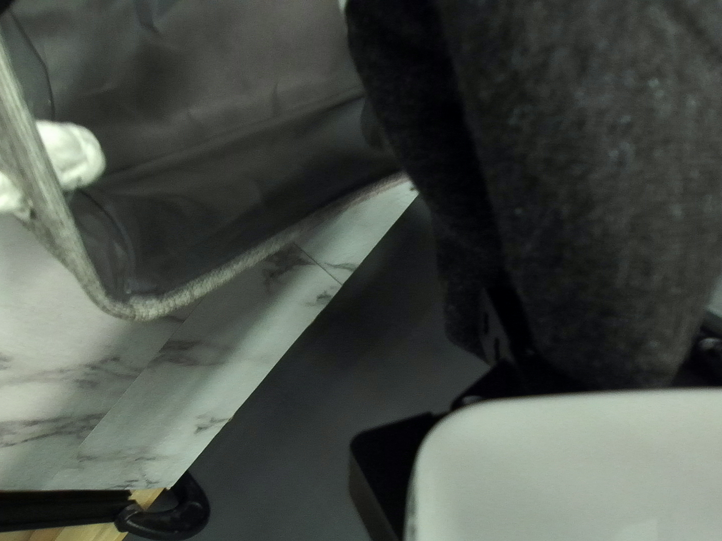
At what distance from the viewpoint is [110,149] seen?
0.950 ft

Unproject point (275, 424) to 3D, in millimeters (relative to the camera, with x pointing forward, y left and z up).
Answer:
(559, 91, -162)

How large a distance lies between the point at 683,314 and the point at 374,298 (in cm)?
48.5

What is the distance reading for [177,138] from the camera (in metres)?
0.313

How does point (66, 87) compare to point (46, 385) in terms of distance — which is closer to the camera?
point (66, 87)

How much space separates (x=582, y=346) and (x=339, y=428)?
476 mm

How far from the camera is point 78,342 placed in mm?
358

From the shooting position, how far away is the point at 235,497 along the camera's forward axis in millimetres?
542

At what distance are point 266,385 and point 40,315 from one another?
0.279m

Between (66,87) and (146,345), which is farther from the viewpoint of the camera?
(146,345)

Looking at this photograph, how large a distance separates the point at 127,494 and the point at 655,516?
540mm

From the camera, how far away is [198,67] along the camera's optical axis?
0.993ft

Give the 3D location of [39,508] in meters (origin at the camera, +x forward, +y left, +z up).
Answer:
(0.413, 0.253, -0.188)

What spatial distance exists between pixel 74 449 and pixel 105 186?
24.1 centimetres

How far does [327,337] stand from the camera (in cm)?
56.9

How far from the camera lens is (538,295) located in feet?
0.302

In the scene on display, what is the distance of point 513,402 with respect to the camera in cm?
7.8

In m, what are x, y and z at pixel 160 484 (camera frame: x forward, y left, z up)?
(0.526, 0.200, -0.213)

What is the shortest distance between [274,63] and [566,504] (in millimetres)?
324

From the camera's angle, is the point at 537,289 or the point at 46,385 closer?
the point at 537,289

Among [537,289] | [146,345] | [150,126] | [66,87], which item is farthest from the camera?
[146,345]

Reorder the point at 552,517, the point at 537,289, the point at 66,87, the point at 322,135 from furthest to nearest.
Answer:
the point at 322,135 > the point at 66,87 > the point at 537,289 > the point at 552,517

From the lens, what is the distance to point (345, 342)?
563mm
